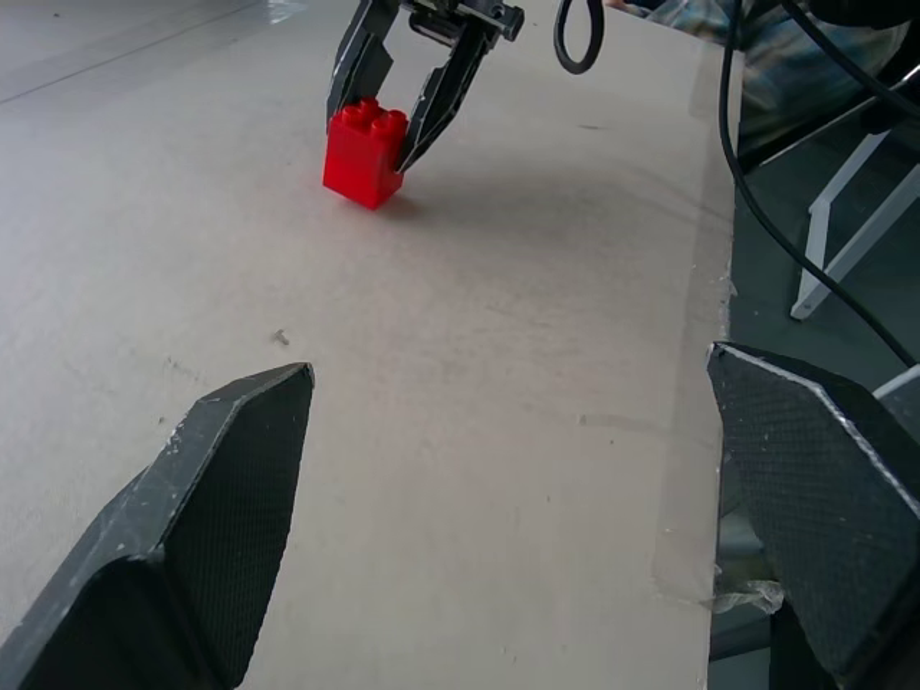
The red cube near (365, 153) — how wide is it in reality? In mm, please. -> 33 mm.
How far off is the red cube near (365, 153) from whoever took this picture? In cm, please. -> 25.4 cm.
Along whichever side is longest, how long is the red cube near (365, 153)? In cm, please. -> 4.8 cm.
